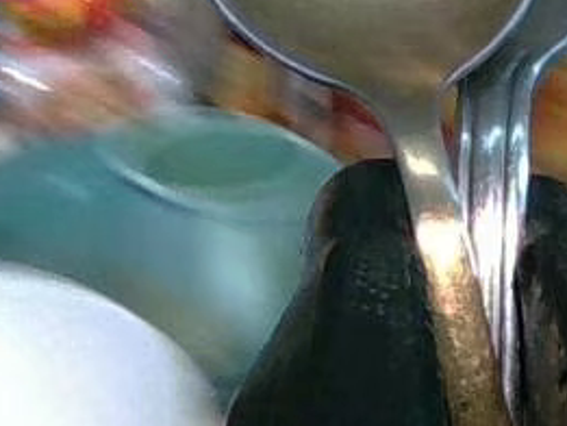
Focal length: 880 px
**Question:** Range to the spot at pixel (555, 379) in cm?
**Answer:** 6.5

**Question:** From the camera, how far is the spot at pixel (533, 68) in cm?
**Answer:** 9.6

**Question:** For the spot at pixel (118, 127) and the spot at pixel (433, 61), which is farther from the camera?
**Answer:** spot at pixel (118, 127)

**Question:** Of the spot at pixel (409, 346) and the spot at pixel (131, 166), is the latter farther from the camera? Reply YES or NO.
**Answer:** YES.

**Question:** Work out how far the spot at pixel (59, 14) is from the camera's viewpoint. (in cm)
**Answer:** 47.2

